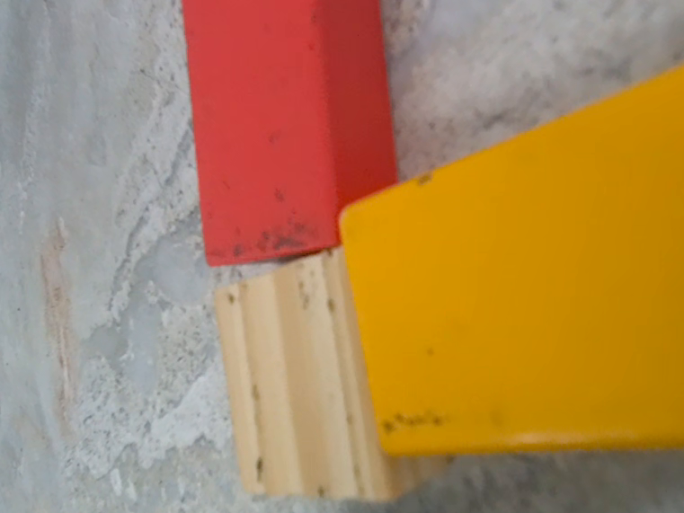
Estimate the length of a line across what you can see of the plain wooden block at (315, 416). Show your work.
Physical size ≈ 3.2 cm
Edge pixels: (248, 279), (356, 498)
Size in the image = √((356 − 248)² + (498 − 279)²) = 244 px
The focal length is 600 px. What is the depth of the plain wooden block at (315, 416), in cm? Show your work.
Depth = focal length × physical size / size in the image = 600 × 3.2 / 244 = 7.9 cm
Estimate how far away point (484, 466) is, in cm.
7.9
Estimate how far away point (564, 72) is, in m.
0.070
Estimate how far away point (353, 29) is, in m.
0.080
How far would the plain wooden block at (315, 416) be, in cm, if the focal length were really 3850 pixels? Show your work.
Depth = focal length × physical size / size in the image = 3850 × 3.2 / 244 = 50.5 cm
